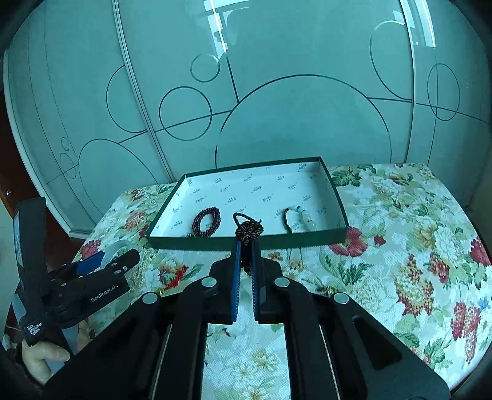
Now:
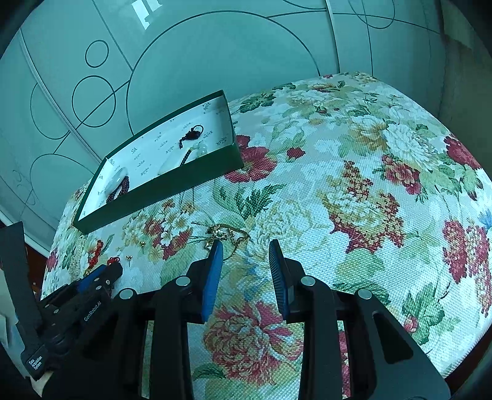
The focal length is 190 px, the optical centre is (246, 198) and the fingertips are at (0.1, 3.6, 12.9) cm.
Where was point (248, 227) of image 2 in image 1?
[348, 291]
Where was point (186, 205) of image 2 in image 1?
[295, 262]
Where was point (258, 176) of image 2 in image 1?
[354, 253]
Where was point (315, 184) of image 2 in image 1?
[391, 268]
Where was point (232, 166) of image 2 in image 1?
[337, 240]
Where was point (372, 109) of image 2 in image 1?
[430, 210]
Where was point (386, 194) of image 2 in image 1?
[428, 281]
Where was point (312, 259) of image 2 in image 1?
[384, 317]
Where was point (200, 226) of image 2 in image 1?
[310, 283]
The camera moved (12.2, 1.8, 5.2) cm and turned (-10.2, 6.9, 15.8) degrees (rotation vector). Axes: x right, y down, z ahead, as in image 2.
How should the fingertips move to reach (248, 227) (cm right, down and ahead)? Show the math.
Match in image 1: (348, 291)
Lens distortion: too large to triangulate
Depth by eye ≈ 16.8 cm
Right of the camera = (x - centre x) · depth / focal length = (248 - 246) · 16.8 / 190 = 0.2 cm
Down from the camera = (y - centre y) · depth / focal length = (227 - 198) · 16.8 / 190 = 2.6 cm
Offset = (right, down, depth) - fingertips = (0.2, 2.6, 16.8) - (0.1, 3.6, 12.9) = (0.1, -1.0, 3.9) cm
If I closed now, would that point be between the fingertips? no
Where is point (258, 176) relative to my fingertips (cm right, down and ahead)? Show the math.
Match in image 1: (354, 253)
Lens distortion: too large to triangulate
Depth by eye ≈ 20.1 cm
Right of the camera = (x - centre x) · depth / focal length = (258 - 246) · 20.1 / 190 = 1.3 cm
Down from the camera = (y - centre y) · depth / focal length = (176 - 198) · 20.1 / 190 = -2.3 cm
Offset = (right, down, depth) - fingertips = (1.3, -2.3, 20.1) - (0.1, 3.6, 12.9) = (1.2, -5.9, 7.2) cm
If I closed now, would that point be between the fingertips? no
